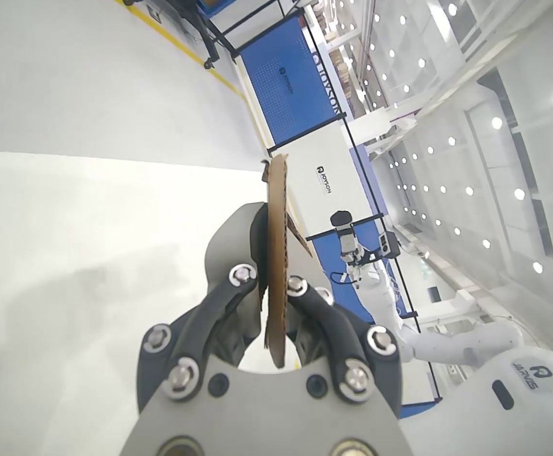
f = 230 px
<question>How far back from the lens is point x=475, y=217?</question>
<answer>5.24 m.</answer>
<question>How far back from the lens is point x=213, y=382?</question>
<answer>0.06 m.</answer>
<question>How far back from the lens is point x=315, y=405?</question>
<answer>0.06 m.</answer>
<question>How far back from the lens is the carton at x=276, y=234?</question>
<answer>0.11 m.</answer>
